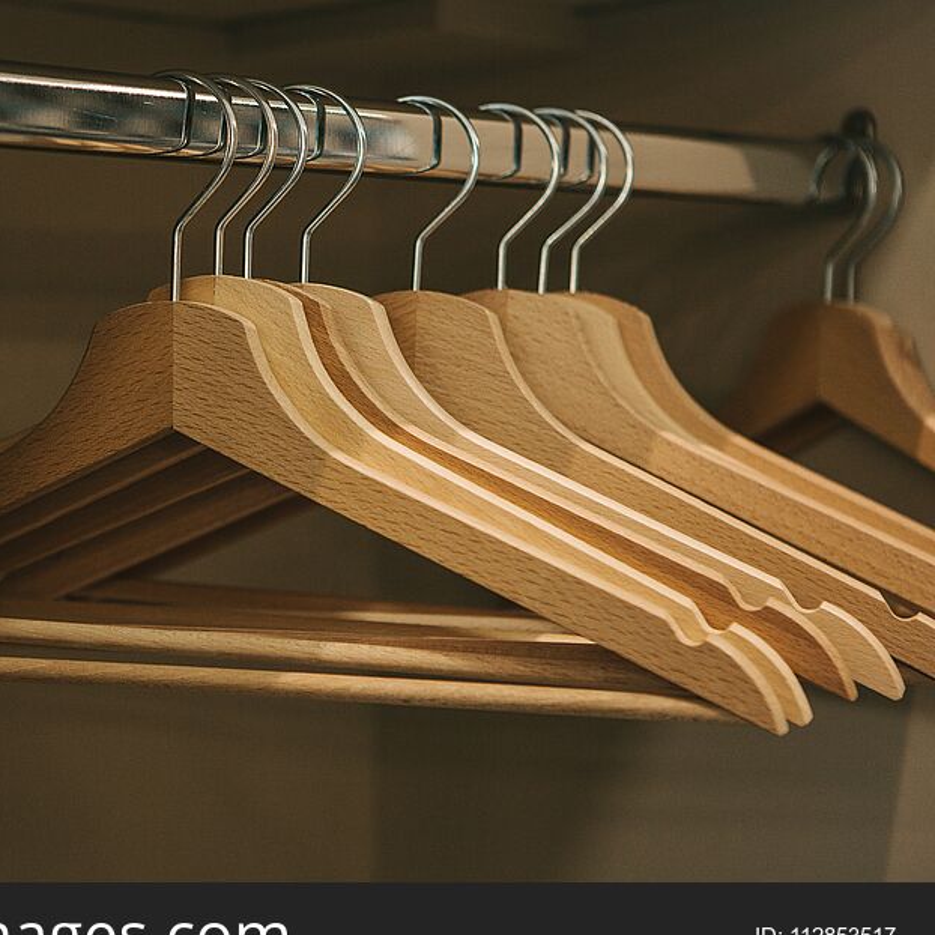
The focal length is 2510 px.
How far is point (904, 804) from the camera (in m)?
1.208
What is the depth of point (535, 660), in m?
0.906
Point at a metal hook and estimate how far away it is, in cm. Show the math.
Location: (215, 181)
Endpoints: (176, 301), (218, 84)
Size in the image = sqrt((218 - 176)^2 + (301 - 84)^2) = 221 px
Real size: about 8.6 cm
Depth = focal length * real size / size in the image = 2510 * 8.6 / 221 = 97.7 cm
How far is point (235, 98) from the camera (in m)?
0.991
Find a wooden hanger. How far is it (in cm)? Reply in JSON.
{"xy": [271, 441], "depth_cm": 90.7}
